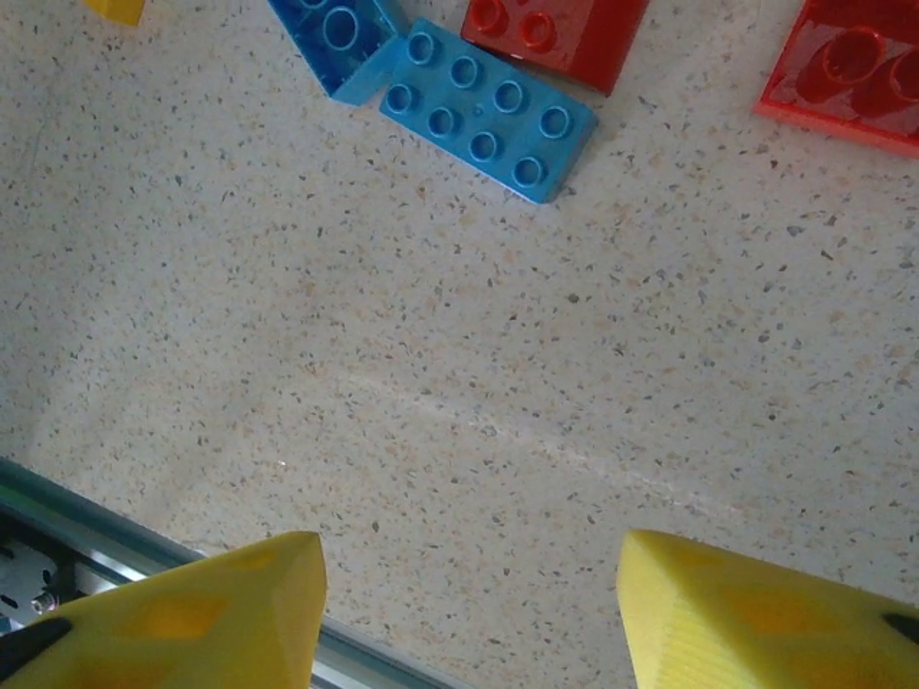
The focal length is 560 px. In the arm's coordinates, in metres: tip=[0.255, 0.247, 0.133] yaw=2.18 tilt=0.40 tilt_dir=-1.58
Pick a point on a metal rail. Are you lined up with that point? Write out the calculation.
Metal rail: at (86, 538)
Going straight down, the gripper lands at: (577, 372)
Gap right in the picture ≈ -0.285 m
Gap up in the picture ≈ -0.128 m
Picture right, in the arm's axes = (cos(yaw), sin(yaw)) = (cos(2.18), sin(2.18)) = (-0.572, 0.820)
Picture up, in the arm's axes = (-sin(yaw), cos(yaw)) = (-0.820, -0.572)
Move = gap right × picture right + gap up × picture up = -0.285 × (-0.572, 0.820) + (-0.128) × (-0.820, -0.572) = (0.268, -0.160) m
Goal = tip + move = (0.255, 0.247) + (0.268, -0.160) = (0.523, 0.087) m
Length of the move = √(0.268² + (-0.160)²) = 0.312 m
Lined up (within 0.02 m)? 0.312 ≥ 0.02, so no
